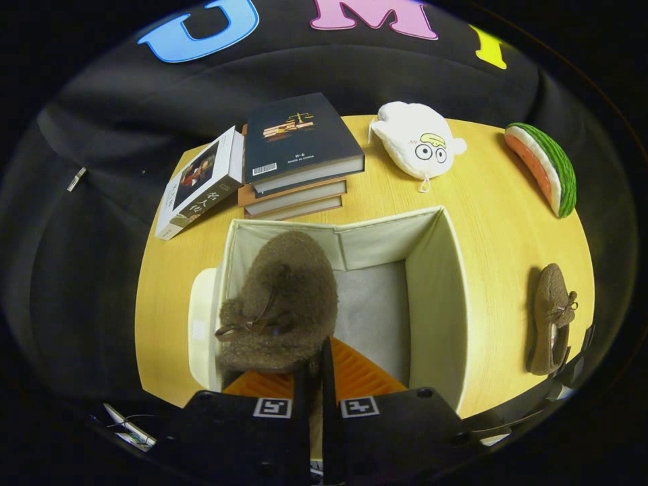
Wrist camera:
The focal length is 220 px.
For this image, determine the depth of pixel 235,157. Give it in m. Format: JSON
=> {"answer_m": 0.315}
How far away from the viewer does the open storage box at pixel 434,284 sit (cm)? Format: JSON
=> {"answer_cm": 19.0}
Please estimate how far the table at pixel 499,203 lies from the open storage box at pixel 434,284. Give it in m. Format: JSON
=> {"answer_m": 0.323}
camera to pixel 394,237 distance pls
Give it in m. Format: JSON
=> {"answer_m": 0.210}
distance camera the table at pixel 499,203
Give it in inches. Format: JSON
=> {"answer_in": 13.3}
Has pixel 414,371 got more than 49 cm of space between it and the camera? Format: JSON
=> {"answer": false}
